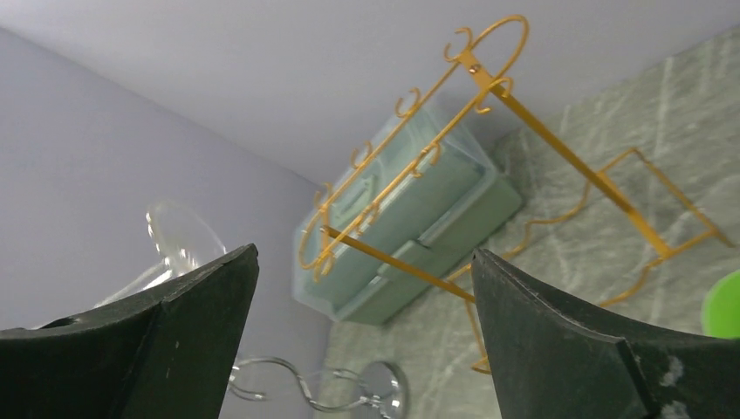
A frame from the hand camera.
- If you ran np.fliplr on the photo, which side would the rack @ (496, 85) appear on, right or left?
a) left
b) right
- a)
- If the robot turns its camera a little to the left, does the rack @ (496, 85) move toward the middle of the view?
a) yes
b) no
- b)
